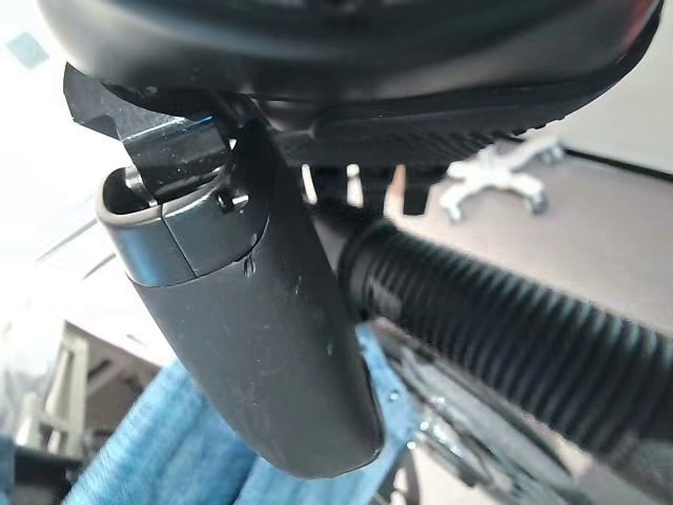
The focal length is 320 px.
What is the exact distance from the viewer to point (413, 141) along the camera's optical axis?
6.4 cm

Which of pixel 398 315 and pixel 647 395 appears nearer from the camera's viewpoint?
pixel 647 395

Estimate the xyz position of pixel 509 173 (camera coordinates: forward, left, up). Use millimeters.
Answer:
(1096, -602, 308)

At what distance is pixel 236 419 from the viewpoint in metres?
0.079

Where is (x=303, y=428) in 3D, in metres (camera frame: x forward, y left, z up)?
(0.082, 0.008, -0.043)

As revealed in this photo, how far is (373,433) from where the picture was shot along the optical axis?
9.2cm

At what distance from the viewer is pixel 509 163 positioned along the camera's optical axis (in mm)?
1105

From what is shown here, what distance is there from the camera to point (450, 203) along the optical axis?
3.779 ft

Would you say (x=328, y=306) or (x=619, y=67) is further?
(x=328, y=306)

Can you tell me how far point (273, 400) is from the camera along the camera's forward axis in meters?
0.076

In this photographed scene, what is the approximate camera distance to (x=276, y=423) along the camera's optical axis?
0.080m

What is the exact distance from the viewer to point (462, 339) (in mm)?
72

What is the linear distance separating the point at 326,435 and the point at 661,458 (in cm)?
6.8

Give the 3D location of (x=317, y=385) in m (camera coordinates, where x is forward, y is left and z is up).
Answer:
(0.076, 0.004, -0.030)

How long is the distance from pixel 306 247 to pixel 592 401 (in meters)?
0.064

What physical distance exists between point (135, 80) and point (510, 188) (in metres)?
1.228

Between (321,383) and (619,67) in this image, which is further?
(321,383)

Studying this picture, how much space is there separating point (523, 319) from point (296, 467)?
7.1 cm

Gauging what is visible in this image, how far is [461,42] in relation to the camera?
0.139 ft

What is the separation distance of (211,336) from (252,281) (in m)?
0.015

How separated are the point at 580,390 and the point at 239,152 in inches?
3.12
